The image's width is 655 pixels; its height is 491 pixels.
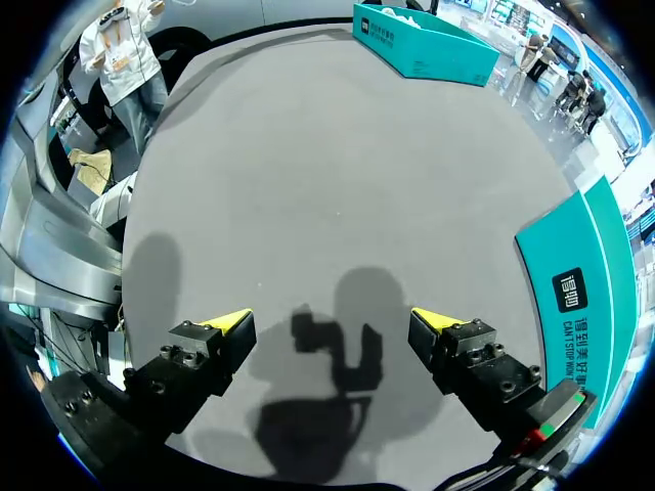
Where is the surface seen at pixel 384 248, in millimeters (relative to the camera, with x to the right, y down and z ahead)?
(59, 14, 240)

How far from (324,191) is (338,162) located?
0.052 meters

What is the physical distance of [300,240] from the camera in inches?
9.61

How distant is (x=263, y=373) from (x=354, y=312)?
121 millimetres

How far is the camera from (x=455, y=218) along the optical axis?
25.3 cm

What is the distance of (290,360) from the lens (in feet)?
0.642

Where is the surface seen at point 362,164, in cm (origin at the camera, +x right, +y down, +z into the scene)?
(4.2, -9.8, 28.4)

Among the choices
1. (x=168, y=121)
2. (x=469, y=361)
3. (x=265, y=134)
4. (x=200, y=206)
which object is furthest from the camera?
(x=168, y=121)

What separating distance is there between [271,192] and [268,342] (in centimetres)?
18.0

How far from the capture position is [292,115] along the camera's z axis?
0.327 metres

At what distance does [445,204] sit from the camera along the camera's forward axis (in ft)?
0.856

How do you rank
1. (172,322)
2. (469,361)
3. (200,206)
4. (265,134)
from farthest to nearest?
1. (265,134)
2. (200,206)
3. (172,322)
4. (469,361)

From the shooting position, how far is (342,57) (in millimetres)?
425

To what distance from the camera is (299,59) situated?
1.392ft

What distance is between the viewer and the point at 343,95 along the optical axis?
0.348 metres

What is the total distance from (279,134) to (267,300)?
24.6cm

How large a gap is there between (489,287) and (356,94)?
394 millimetres

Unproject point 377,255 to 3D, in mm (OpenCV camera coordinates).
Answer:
(50, 21, 237)

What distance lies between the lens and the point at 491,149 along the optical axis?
0.306 meters

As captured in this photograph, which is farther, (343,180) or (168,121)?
(168,121)

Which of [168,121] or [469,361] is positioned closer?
[469,361]

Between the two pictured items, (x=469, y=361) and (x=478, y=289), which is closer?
(x=469, y=361)

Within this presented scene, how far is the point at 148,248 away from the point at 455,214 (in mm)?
444
